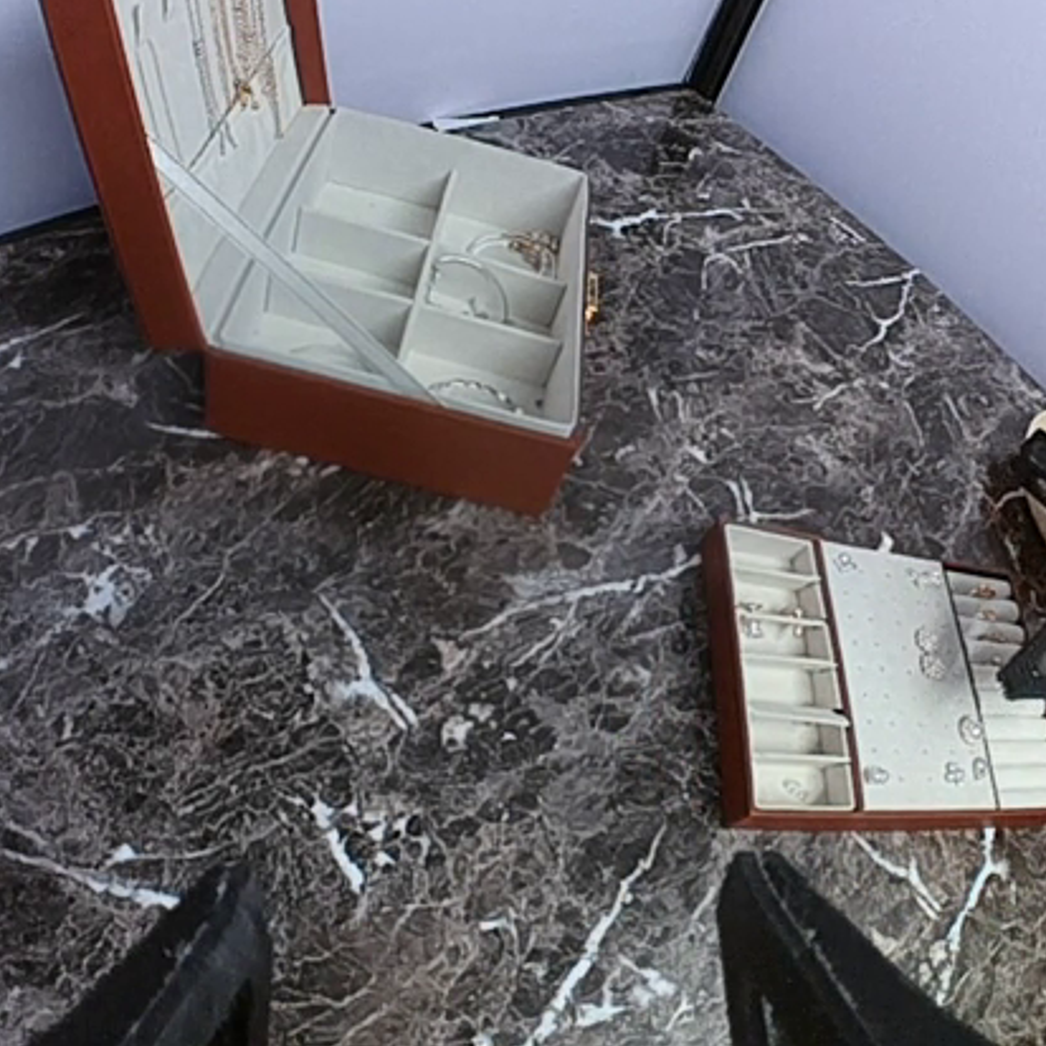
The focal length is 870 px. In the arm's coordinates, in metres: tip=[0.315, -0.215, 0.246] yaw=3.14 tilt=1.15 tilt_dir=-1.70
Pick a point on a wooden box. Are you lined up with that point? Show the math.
Wooden box: at (457, 315)
Going straight down, the gripper lands at: (323, 1014)
Gap right in the image ~ 0.035 m
Gap up in the image ~ 0.328 m
Image right, in the arm's axes = (cos(yaw), sin(yaw)) = (cos(3.14), sin(3.14)) = (-1.000, 0.002)
Image up, in the arm's axes = (-sin(yaw), cos(yaw)) = (-0.002, -1.000)
Move = gap right * image right + gap up * image up = 0.035 * (-1.000, 0.002) + 0.328 * (-0.002, -1.000) = (-0.036, -0.328) m
Goal = tip + move = (0.315, -0.215) + (-0.036, -0.328) = (0.279, -0.543) m
Distance to move = sqrt((-0.036)**2 + (-0.328)**2) = 0.330 m
Lined up (within 0.02 m)? 0.330 >= 0.02, so no
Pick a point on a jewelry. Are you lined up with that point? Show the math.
Jewelry: at (444, 262)
Going straight down, the gripper lands at: (323, 1014)
Gap right in the image ~ 0.029 m
Gap up in the image ~ 0.382 m
Image right, in the arm's axes = (cos(yaw), sin(yaw)) = (cos(3.14), sin(3.14)) = (-1.000, 0.002)
Image up, in the arm's axes = (-sin(yaw), cos(yaw)) = (-0.002, -1.000)
Move = gap right * image right + gap up * image up = 0.029 * (-1.000, 0.002) + 0.382 * (-0.002, -1.000) = (-0.030, -0.382) m
Goal = tip + move = (0.315, -0.215) + (-0.030, -0.382) = (0.285, -0.597) m
Distance to move = sqrt((-0.030)**2 + (-0.382)**2) = 0.383 m
Lined up (within 0.02 m)? 0.383 >= 0.02, so no
